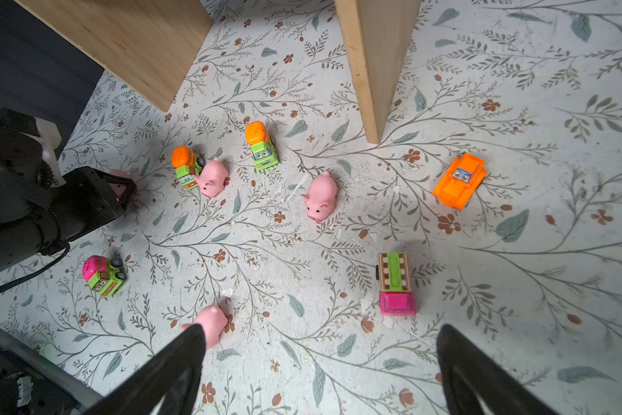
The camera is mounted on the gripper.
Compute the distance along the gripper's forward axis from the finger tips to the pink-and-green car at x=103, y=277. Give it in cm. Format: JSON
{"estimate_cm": 17.5}
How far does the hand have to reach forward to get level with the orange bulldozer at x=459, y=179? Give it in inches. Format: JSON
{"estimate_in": 5.0}
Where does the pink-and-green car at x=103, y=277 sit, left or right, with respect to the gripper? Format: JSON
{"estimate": "left"}
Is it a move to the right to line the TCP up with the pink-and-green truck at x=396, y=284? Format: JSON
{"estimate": true}
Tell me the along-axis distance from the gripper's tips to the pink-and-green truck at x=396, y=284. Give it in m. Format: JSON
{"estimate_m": 0.079}
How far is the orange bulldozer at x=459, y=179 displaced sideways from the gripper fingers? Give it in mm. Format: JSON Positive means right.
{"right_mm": 123}
